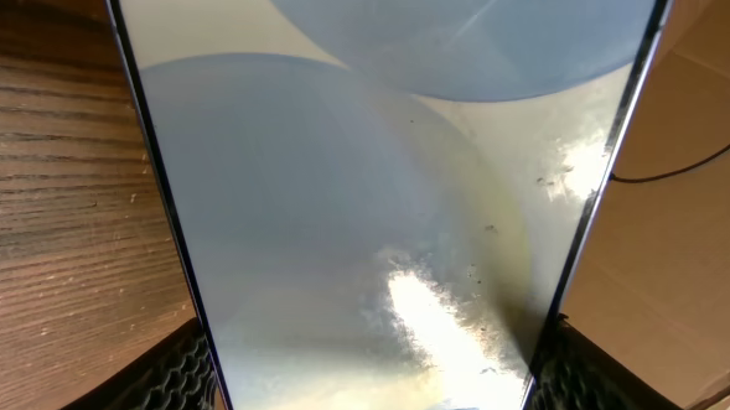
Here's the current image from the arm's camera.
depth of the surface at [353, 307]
3.3 inches

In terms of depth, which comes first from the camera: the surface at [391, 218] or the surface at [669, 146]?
the surface at [391, 218]

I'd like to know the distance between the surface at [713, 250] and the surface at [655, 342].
8.0 inches

